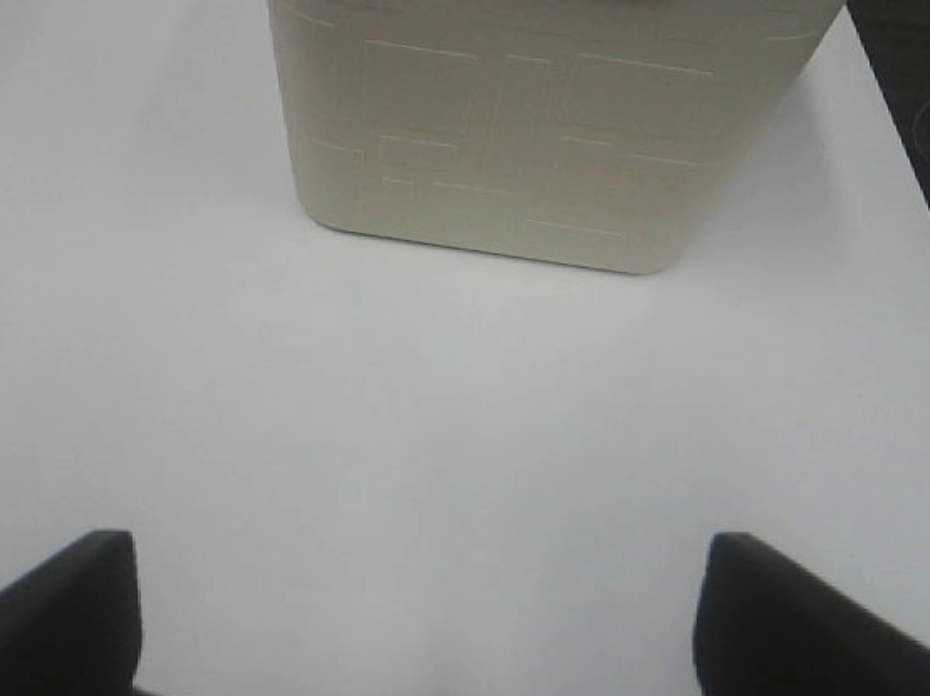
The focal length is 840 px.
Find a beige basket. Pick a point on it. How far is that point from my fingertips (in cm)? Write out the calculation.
Where the fingertips would meet: at (421, 591), depth ≈ 12.0 cm
Beige basket: at (554, 136), depth ≈ 37.6 cm
Forward = object depth − fingertip depth = 37.6 − 12.0 = 25.6 cm
Right of the fingertips ≈ 6.0 cm
Down from the fingertips ≈ -13.7 cm
Distance = √(forward² + right² + down²) = √(25.6² + 6.0² + (-13.7)²) = 29.6 cm
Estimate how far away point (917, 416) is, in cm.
42.7
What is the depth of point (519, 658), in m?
0.347
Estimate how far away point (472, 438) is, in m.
0.401
